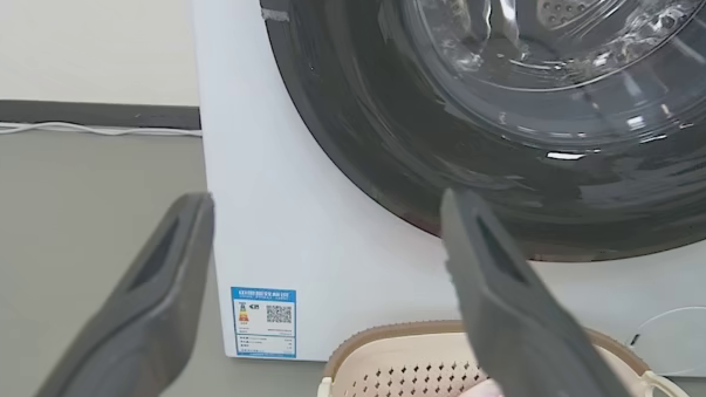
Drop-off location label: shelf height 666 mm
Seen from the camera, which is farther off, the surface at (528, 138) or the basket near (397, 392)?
The basket near (397, 392)
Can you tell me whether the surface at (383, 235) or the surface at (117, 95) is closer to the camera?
The surface at (383, 235)
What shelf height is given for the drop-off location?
666 mm
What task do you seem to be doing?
You seem to be doing laundry, moving items between a basket and a front-loading washing machine.
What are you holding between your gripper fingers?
Nothing, the gripper is open
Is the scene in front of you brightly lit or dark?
Brightly lit
